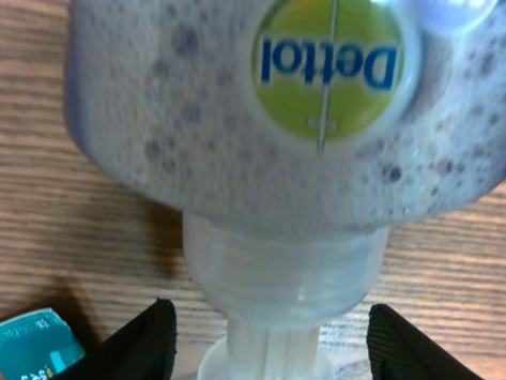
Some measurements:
How far away from the viewer does the small toothpaste tube sit? 4.0in
Could you tell me how far to the left or right the small toothpaste tube is from the fingers? Left: 2.8in
Vertically, in the tool's frame, how far is it from the tool tip's line to the small toothpaste tube? Down: 0.6in
